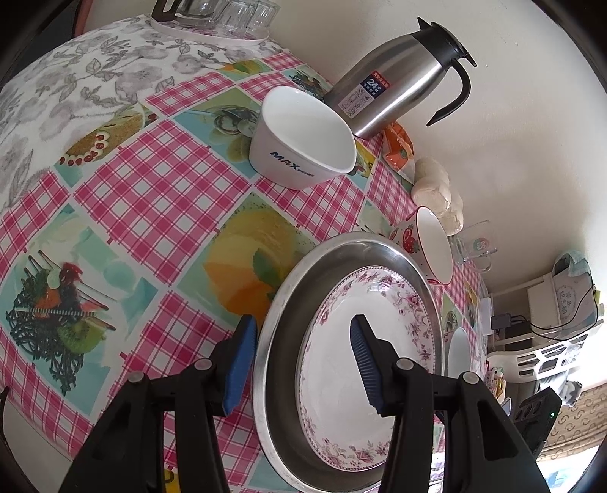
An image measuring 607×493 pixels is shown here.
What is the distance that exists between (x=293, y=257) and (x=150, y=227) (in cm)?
13.0

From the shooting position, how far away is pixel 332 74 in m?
0.401

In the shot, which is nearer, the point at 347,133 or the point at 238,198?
the point at 238,198

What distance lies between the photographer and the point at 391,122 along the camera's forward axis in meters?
0.356

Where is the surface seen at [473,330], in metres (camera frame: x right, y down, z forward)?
(0.438, 0.178, 0.459)

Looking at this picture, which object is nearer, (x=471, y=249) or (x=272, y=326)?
(x=272, y=326)

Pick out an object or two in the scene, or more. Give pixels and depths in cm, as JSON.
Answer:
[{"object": "steel thermos jug", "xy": [394, 87], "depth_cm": 26.9}, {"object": "floral-rimmed white plate", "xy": [341, 364], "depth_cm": 17.4}, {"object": "steel pan", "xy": [280, 322], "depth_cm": 12.8}, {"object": "white MAX bowl", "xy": [303, 140], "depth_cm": 26.1}]

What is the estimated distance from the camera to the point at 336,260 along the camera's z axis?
0.164 m

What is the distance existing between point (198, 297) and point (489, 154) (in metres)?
0.645

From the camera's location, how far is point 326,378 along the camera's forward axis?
0.162 meters

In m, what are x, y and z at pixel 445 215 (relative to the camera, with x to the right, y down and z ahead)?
(0.287, -0.091, 0.399)

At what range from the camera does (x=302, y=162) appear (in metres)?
0.185

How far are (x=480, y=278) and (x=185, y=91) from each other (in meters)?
0.844

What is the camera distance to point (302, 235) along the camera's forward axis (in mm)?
231

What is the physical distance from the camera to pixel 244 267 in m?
0.188

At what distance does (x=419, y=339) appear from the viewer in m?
0.223

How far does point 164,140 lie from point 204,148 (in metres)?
0.042

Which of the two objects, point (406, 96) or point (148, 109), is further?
point (406, 96)
